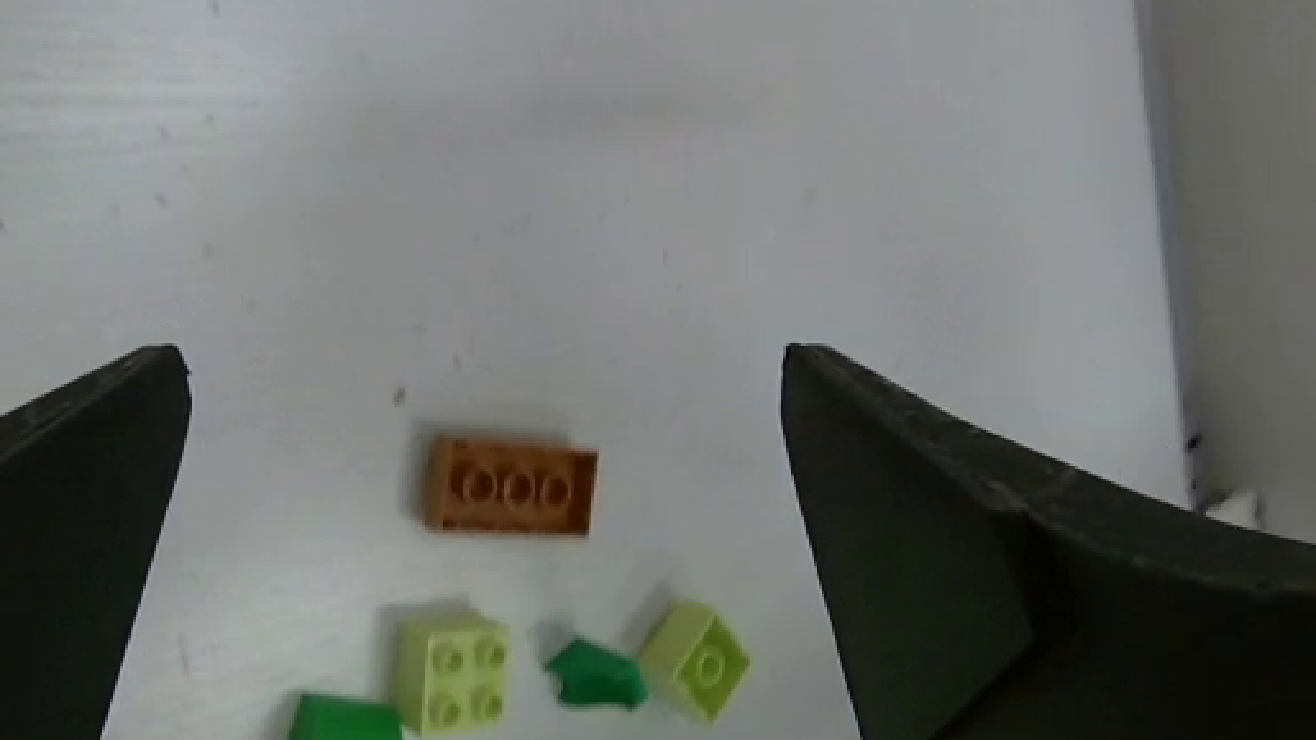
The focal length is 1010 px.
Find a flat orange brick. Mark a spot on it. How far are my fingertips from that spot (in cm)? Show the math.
Where the fingertips would meet: at (477, 367), depth ≈ 14.9 cm
Flat orange brick: at (510, 482), depth ≈ 34.4 cm
Forward = object depth − fingertip depth = 34.4 − 14.9 = 19.5 cm
Right of the fingertips ≈ 0.4 cm
Down from the fingertips ≈ 6.1 cm
Distance = √(forward² + right² + down²) = √(19.5² + 0.4² + 6.1²) = 20.4 cm
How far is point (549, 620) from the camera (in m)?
0.363
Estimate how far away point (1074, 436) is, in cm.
58.2
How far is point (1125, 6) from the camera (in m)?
0.646
